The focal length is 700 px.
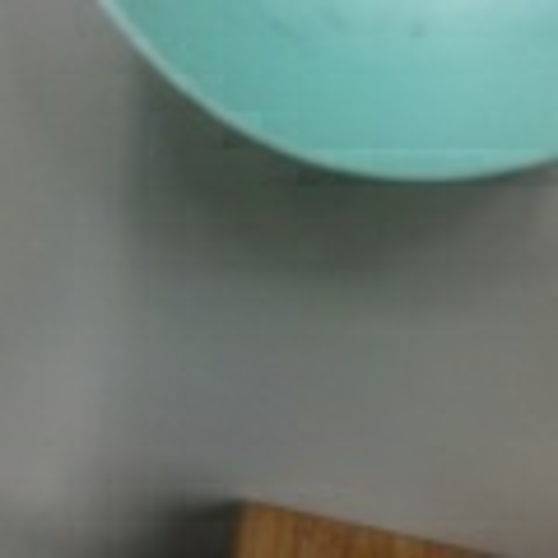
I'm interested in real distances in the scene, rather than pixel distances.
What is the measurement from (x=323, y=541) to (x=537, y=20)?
15.0 centimetres

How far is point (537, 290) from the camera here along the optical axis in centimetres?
18.5

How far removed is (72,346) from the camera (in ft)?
0.651

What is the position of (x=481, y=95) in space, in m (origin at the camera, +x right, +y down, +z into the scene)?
(0.035, -0.041, 0.140)

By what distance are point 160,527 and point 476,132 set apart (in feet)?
0.512

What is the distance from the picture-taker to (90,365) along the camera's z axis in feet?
0.658

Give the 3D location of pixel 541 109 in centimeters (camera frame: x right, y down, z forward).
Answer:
(4.5, -3.6, 13.3)

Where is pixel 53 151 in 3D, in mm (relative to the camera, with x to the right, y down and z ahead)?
(-62, -38, 178)

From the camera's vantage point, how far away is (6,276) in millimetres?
191

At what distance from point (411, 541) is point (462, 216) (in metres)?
0.104

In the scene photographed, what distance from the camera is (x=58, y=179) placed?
0.181 meters

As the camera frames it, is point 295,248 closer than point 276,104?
No

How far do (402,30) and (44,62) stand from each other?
0.085m

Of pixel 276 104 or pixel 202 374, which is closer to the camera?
pixel 276 104

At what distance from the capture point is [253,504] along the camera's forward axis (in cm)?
21.6

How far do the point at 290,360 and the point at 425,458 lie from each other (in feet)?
0.166

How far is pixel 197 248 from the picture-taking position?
18.6 cm

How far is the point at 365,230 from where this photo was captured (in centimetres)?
18.1

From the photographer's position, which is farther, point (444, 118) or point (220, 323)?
point (220, 323)

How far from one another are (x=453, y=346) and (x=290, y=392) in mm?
47

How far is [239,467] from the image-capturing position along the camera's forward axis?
0.212m
